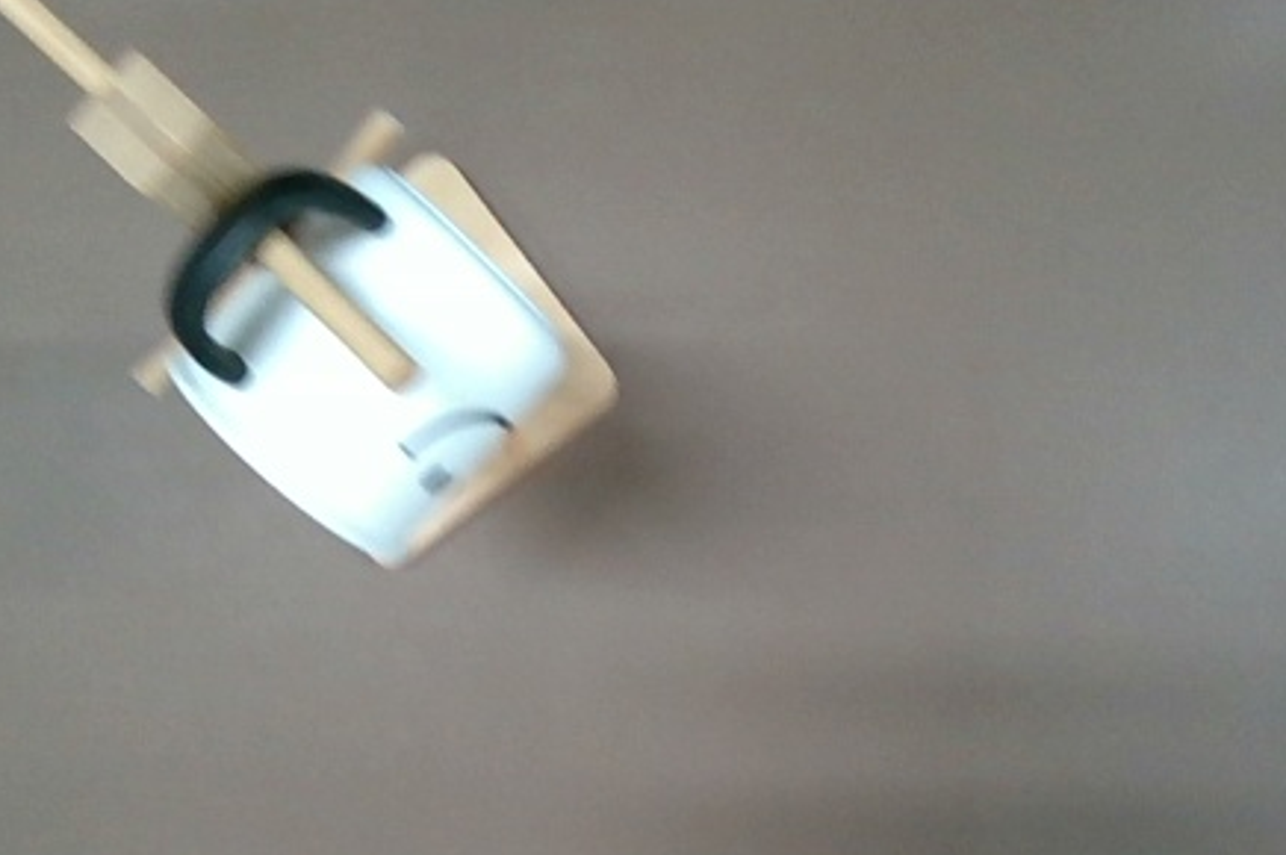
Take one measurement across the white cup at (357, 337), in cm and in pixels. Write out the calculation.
Physical size ≈ 8.9 cm
Edge pixels: (248, 461), (456, 227)
Size in the image = √((456 - 248)² + (461 - 227)²) = 313 px
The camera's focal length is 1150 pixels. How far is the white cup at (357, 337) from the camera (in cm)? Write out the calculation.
Distance = focal length · physical size / size in the image = 1150 · 8.9 / 313 = 32.7 cm
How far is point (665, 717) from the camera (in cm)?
61.2
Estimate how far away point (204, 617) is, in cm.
62.0
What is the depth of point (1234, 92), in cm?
59.1
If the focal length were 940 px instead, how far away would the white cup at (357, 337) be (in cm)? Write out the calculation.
Distance = focal length · physical size / size in the image = 940 · 8.9 / 313 = 26.7 cm
